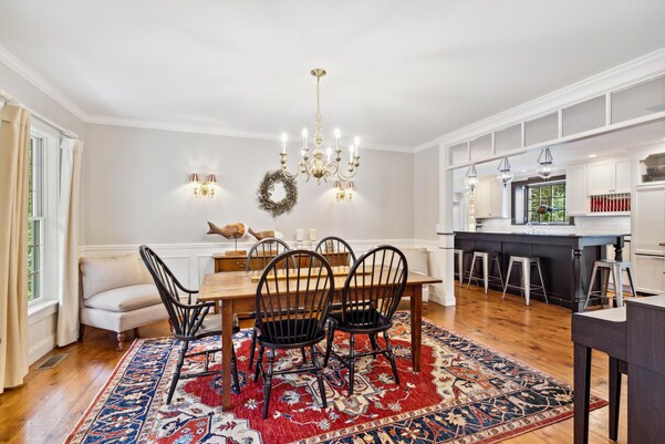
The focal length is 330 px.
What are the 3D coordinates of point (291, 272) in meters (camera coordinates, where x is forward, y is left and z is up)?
(2.97, 0.37, -0.46)

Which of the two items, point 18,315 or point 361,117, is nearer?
point 18,315

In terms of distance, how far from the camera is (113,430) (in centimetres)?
191

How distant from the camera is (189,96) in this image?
3.44 metres

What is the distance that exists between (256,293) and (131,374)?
1.43 m

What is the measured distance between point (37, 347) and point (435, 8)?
4.07m

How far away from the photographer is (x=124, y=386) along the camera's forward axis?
95.1 inches

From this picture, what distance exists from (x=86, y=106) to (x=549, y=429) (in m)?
5.03

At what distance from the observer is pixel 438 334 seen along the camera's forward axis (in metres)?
3.49

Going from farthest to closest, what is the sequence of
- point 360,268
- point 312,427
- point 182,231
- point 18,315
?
1. point 182,231
2. point 360,268
3. point 18,315
4. point 312,427

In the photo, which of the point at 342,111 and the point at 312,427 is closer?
the point at 312,427

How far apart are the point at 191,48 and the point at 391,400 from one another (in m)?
2.86

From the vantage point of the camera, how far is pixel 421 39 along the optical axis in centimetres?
231

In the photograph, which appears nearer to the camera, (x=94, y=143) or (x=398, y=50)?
(x=398, y=50)

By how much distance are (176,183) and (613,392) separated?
4705mm

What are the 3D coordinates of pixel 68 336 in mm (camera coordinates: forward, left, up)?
(3243, 2571, -1110)

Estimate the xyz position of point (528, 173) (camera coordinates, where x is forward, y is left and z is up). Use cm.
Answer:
(761, -450, 112)

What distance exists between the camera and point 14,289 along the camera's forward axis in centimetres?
237

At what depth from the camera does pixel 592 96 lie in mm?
2974

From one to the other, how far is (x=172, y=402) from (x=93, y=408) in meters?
0.48

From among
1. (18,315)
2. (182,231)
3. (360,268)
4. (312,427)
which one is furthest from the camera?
(182,231)

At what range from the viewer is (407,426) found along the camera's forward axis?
192 centimetres

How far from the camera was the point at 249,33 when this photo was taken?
7.45ft
